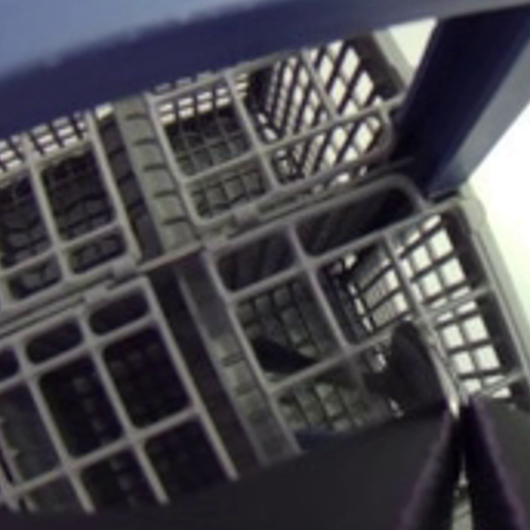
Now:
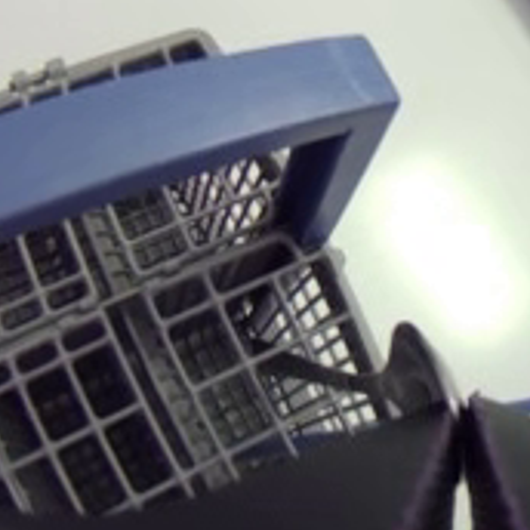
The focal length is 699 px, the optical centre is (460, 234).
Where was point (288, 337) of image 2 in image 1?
[404, 313]
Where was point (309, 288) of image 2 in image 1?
[436, 245]
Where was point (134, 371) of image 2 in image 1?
[186, 361]
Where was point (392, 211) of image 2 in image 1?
[529, 151]
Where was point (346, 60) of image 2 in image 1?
out of view
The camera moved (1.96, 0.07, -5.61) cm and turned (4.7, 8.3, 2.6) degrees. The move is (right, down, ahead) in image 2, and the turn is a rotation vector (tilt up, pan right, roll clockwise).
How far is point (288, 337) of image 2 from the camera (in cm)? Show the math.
In image 1: (404, 313)
Lens distortion: too large to triangulate
Estimated depth ≈ 19.8 cm
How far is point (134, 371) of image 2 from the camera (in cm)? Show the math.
In image 1: (186, 361)
Lens distortion: too large to triangulate
Estimated depth ≈ 16.9 cm
